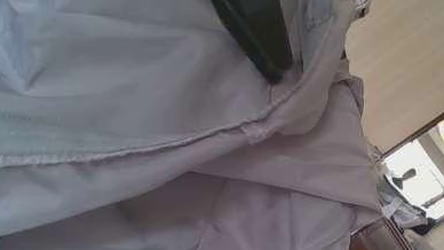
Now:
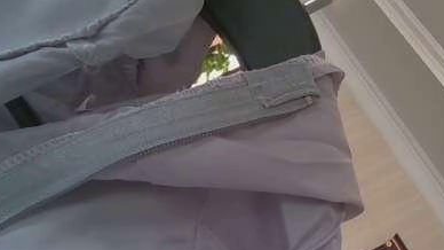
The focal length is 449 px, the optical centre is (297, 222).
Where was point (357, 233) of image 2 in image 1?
[423, 99]
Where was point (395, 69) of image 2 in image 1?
out of view
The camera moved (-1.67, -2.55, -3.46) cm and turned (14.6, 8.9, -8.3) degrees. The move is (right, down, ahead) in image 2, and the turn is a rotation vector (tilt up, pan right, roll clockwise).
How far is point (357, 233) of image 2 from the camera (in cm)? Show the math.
In image 1: (423, 99)
Lens distortion: small
Without the rotation = (423, 99) rotated by (-14.6, -8.9, 8.3) degrees = (355, 231)
Shift in x = 355 - 357 = -2 px, too small to triangulate
Estimated depth: about 389.9 cm
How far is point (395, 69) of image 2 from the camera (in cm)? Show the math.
In image 1: out of view, so can't triangulate
Estimated depth: about 380.2 cm
